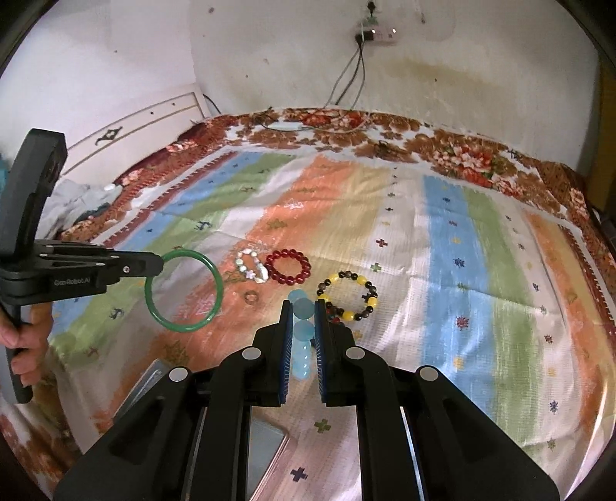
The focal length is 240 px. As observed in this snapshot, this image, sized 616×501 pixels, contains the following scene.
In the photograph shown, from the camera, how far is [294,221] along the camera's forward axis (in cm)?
44.1

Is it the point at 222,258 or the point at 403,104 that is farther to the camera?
the point at 403,104

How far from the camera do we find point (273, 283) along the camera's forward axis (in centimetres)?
33.4

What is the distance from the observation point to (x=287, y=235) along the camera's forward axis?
41.2cm

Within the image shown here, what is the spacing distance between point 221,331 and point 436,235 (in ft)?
1.262

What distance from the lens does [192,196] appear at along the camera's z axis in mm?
539

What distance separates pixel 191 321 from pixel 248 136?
81.8cm

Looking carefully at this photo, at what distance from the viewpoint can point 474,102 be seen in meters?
0.630

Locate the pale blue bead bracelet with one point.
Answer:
[302, 332]

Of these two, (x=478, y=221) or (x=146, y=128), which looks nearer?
(x=478, y=221)

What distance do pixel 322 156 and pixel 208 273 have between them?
0.494 meters

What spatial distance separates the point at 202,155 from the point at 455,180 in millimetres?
855

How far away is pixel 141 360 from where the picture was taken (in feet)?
0.738

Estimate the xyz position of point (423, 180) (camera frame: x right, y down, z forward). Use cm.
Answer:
(31.0, -19.0, 55.6)

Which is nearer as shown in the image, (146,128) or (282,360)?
(282,360)

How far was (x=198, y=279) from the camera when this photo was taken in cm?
33.6

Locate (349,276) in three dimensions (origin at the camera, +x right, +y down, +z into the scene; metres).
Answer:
(0.059, 0.034, 0.329)

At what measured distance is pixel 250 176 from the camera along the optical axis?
0.597 metres
